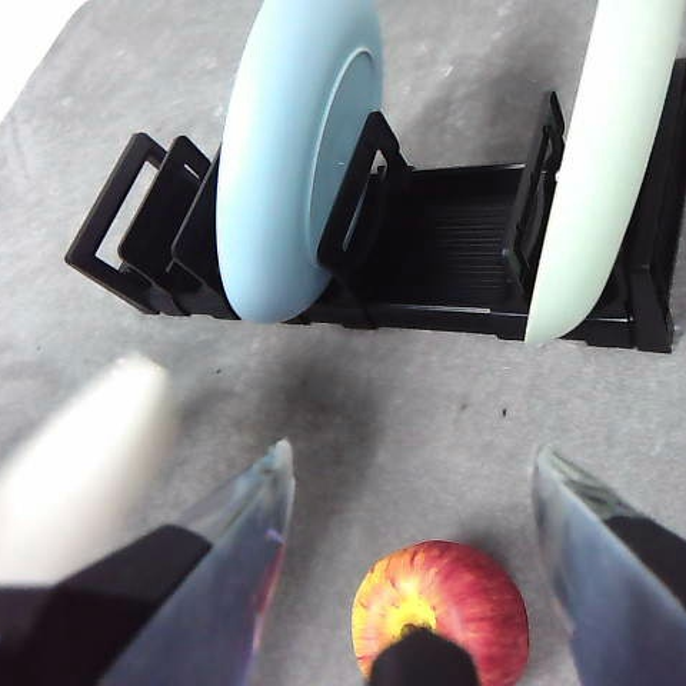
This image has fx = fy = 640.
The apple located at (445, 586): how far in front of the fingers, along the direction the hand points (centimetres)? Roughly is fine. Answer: 9 cm more.
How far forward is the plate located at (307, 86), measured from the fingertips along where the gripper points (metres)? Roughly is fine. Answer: Estimated 0.19 m.
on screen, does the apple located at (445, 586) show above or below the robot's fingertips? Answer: The apple located at (445, 586) appears below the robot's fingertips in the photo.
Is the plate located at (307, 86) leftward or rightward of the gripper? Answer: Left, judging by the image.
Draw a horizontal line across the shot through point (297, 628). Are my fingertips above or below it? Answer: The fingertips appear above point (297, 628) in the shot.
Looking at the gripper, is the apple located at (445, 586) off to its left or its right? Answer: Pretty sure it's right.
